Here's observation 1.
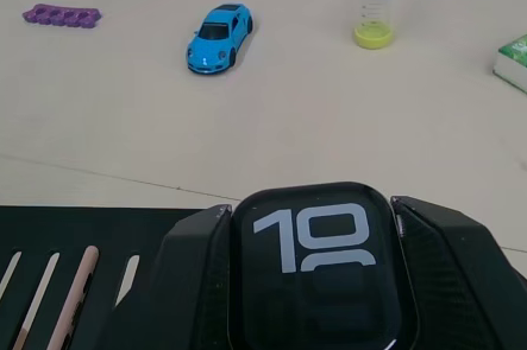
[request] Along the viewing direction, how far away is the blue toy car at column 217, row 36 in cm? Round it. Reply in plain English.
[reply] The estimated depth of the blue toy car at column 217, row 36 from the camera is 44 cm.
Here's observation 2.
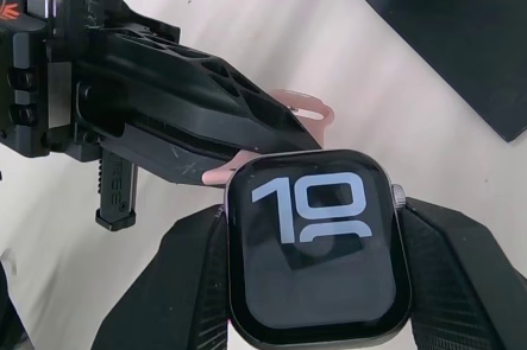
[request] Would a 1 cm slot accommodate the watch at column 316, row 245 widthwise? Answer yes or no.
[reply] no
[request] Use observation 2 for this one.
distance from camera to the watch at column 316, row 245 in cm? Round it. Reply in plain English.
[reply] Judging by eye, the watch at column 316, row 245 is 9 cm from the camera.
